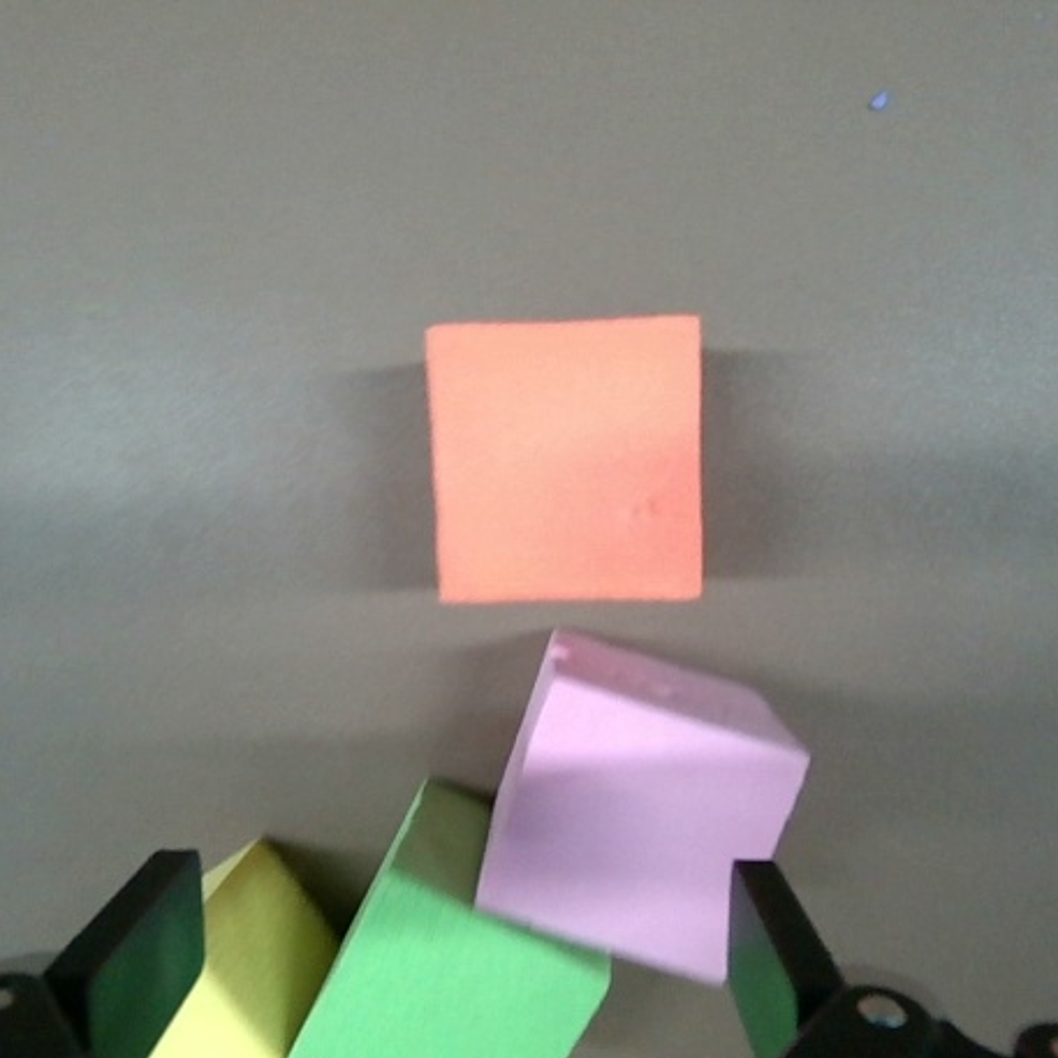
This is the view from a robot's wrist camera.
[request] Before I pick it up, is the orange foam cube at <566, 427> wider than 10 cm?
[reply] no
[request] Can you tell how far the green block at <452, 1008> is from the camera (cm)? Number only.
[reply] 21.7
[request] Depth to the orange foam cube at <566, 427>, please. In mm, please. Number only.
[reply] 200
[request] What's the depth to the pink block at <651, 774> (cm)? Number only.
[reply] 20.6
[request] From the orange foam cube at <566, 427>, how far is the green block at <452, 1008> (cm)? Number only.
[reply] 14.2
